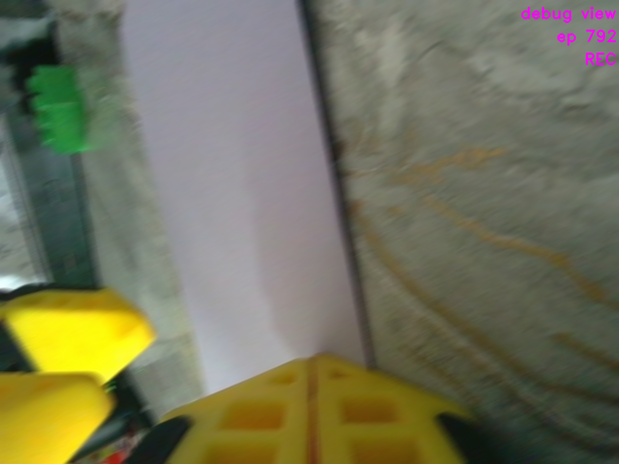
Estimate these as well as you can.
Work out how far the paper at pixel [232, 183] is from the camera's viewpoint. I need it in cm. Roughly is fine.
11 cm.
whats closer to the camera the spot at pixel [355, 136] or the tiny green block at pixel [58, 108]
The spot at pixel [355, 136].
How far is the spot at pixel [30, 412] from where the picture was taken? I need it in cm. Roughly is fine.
11 cm.
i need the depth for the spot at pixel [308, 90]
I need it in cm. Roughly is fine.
7 cm.
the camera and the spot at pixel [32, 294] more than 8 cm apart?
Yes.
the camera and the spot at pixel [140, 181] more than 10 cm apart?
Yes.
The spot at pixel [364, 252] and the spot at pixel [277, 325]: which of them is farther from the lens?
The spot at pixel [277, 325].
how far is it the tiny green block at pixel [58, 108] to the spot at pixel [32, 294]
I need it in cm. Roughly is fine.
13 cm.
